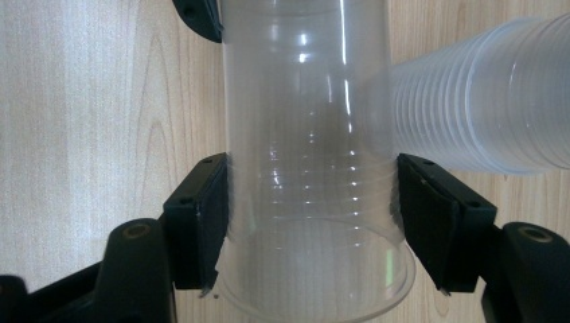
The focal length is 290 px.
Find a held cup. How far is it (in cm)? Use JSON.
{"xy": [484, 101], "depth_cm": 11.8}
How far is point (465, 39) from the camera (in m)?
0.142
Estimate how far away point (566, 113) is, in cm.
9.7
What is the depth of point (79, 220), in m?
0.164
